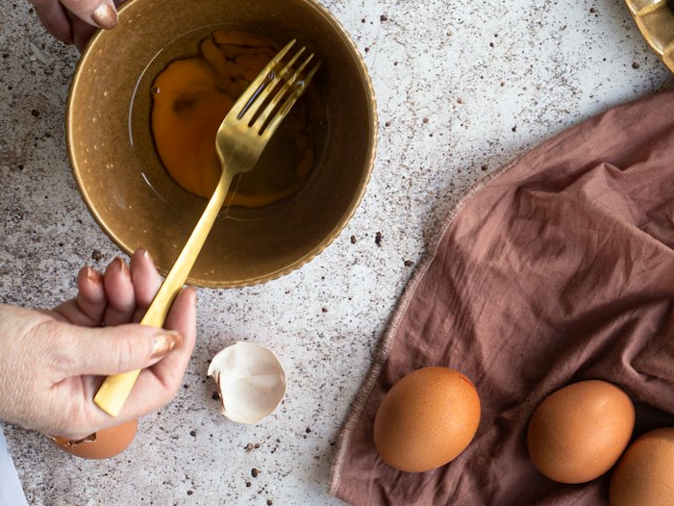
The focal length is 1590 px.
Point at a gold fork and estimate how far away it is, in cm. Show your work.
Location: (236, 161)
Opposite edges: (105, 411), (298, 45)
Span in pixels = √((298 − 105)² + (411 − 45)²) = 414 px
Actual span ≈ 18.9 cm
Distance = focal length × actual span ÷ span in pixels = 1590 × 18.9 ÷ 414 = 72.6 cm
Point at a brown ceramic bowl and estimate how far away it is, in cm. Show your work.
Location: (133, 150)
Opposite edges: (120, 10), (319, 250)
Span in pixels = √((319 − 120)² + (250 − 10)²) = 312 px
Actual span ≈ 14.5 cm
Distance = focal length × actual span ÷ span in pixels = 1590 × 14.5 ÷ 312 = 73.9 cm
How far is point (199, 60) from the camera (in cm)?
75.9
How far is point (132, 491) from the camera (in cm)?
78.4
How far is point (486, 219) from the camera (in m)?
0.781
